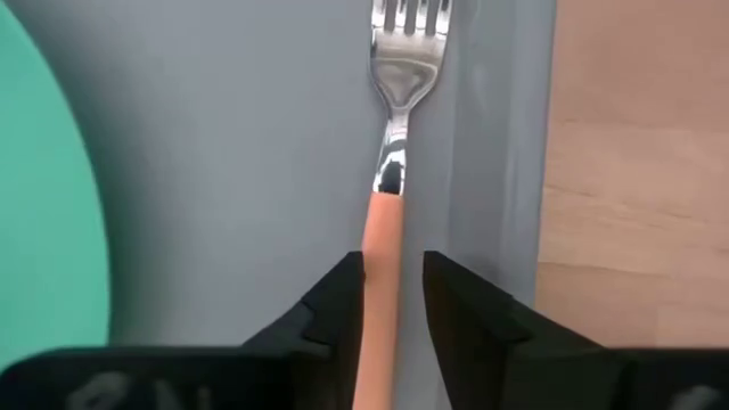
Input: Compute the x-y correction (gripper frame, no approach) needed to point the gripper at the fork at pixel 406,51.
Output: 0.3 centimeters to the right / 6.0 centimeters up
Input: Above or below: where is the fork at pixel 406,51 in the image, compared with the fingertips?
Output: above
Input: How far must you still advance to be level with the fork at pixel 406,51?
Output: 2.7 centimeters
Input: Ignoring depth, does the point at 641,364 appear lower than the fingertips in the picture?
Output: yes
